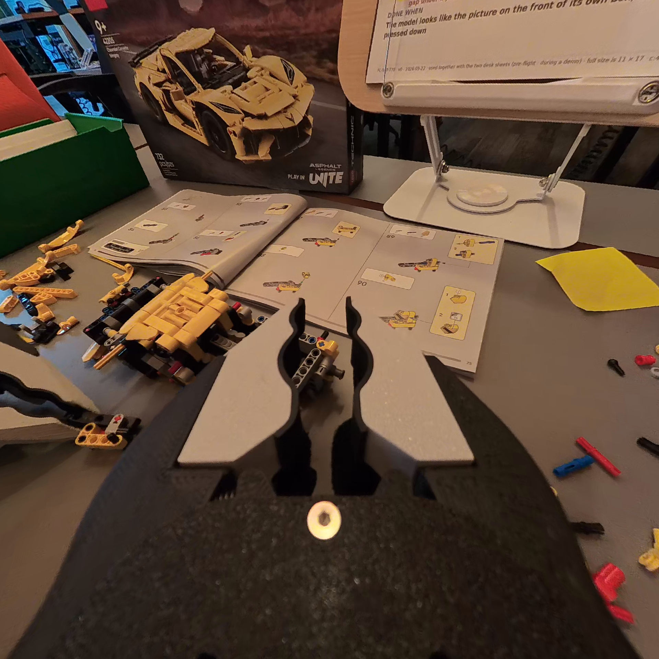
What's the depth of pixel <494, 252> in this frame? Roughly 301 millimeters
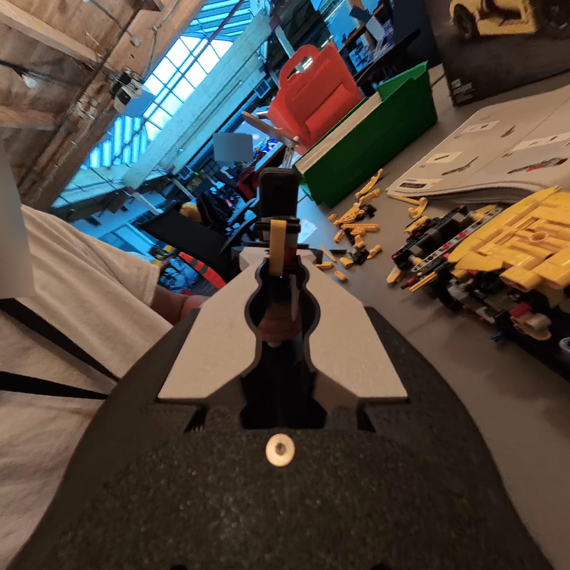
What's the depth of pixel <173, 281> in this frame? Roughly 4899 millimeters
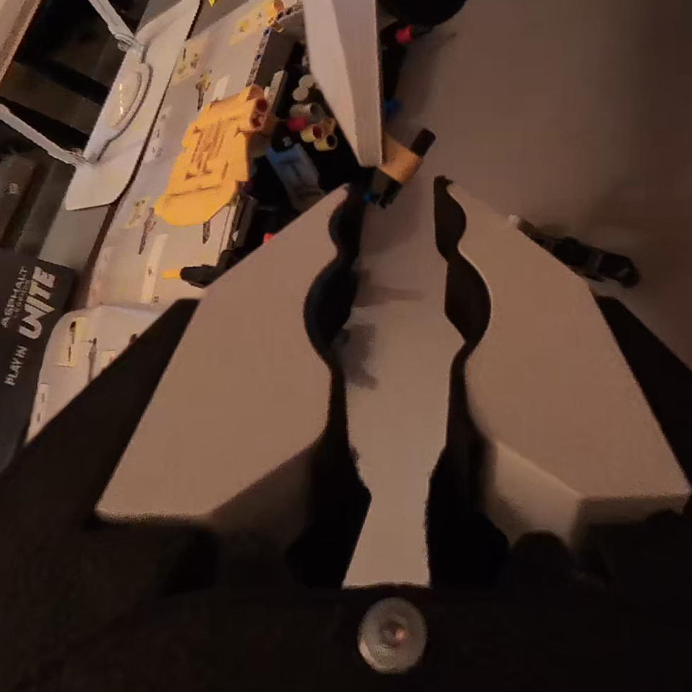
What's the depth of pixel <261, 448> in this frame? Roughly 75 millimeters
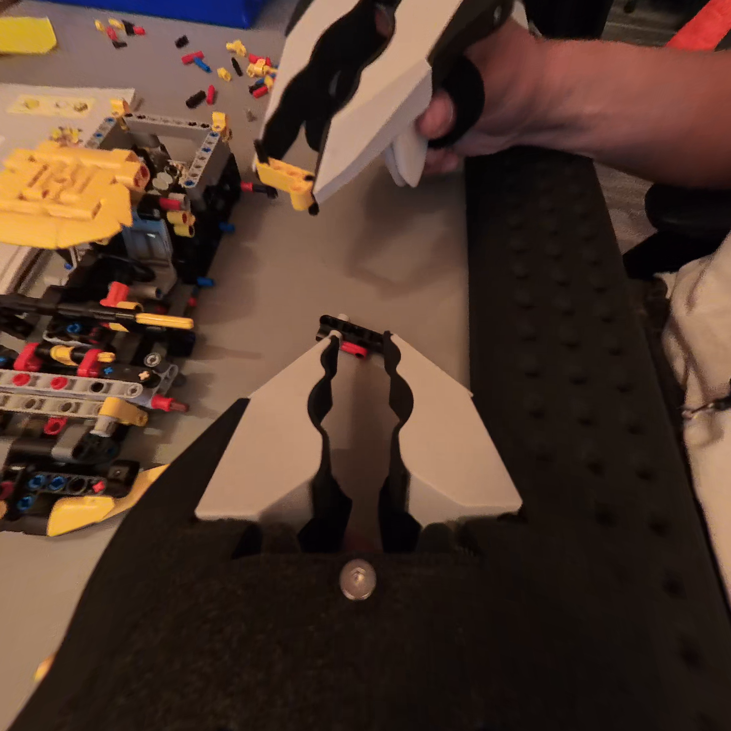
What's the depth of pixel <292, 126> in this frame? Roughly 142 millimeters
